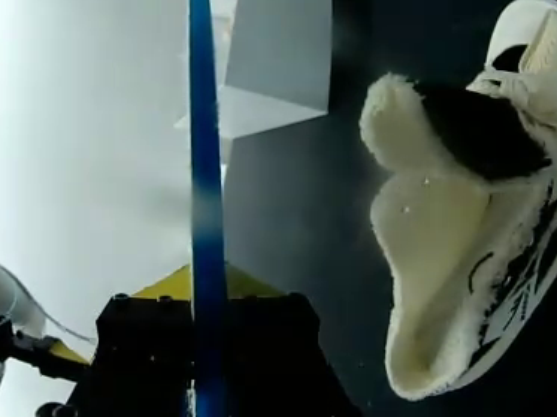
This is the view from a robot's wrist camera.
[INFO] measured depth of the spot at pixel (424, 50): 24.3 cm
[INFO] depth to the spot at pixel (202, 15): 9.1 cm
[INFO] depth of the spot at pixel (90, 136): 131.4 cm
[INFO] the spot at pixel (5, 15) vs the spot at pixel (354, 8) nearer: the spot at pixel (354, 8)
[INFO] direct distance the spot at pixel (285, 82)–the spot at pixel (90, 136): 134.6 cm
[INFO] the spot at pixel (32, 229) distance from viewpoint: 125.2 cm
